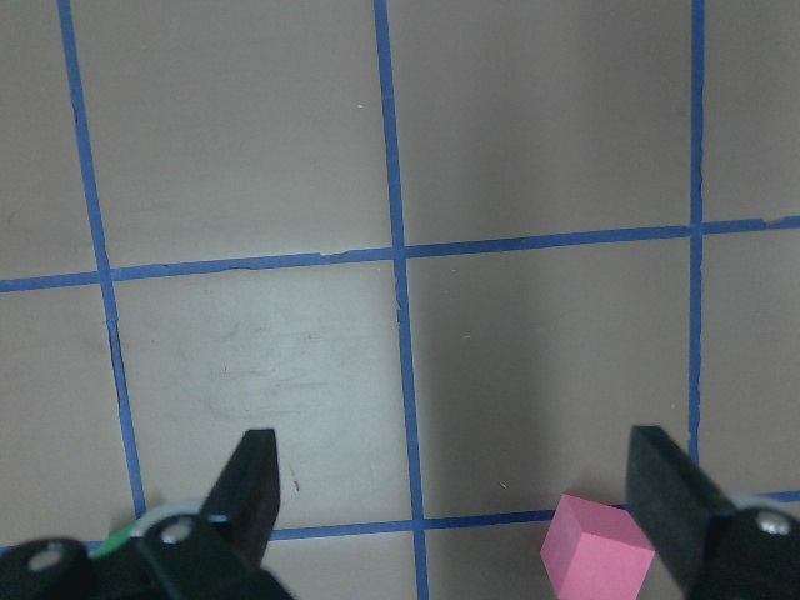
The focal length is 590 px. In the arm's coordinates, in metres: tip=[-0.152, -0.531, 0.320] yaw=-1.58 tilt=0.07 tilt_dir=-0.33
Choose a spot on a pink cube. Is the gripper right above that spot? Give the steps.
Pink cube: pixel (598, 555)
Spot straight below the gripper: (424, 291)
Offset right in the image ≈ 0.129 m
Offset up in the image ≈ -0.198 m
Image right, in the arm's axes = (cos(yaw), sin(yaw)) = (cos(-1.58), sin(-1.58)) = (-0.009, -1.000)
Image up, in the arm's axes = (-sin(yaw), cos(yaw)) = (1.000, -0.009)
Move = offset right · image right + offset up · image up = 0.129 · (-0.009, -1.000) + (-0.198) · (1.000, -0.009) = (-0.199, -0.127) m
Target = tip + move = (-0.152, -0.531) + (-0.199, -0.127) = (-0.351, -0.658) m
Length of the move = √((-0.199)² + (-0.127)²) = 0.236 m
Lined up (within 0.02 m)? 0.236 ≥ 0.02, so no
